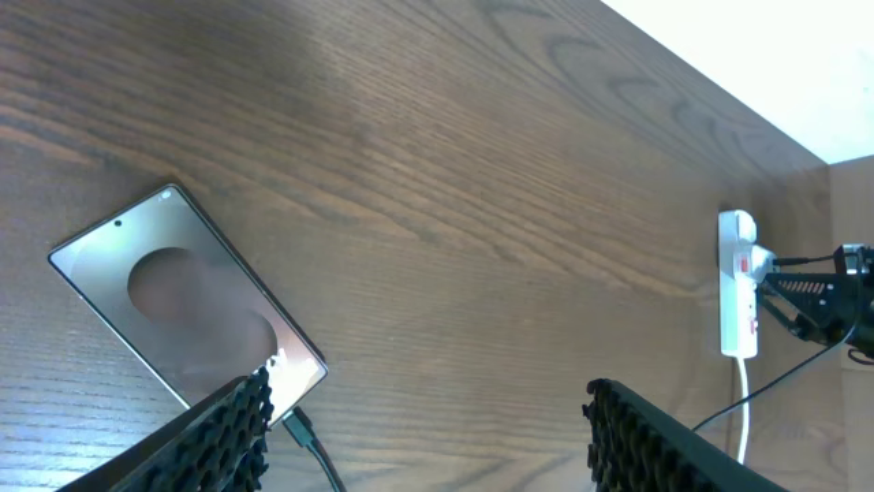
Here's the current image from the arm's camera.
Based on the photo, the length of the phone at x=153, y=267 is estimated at 16 centimeters.
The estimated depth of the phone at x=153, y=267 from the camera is 27 centimeters.
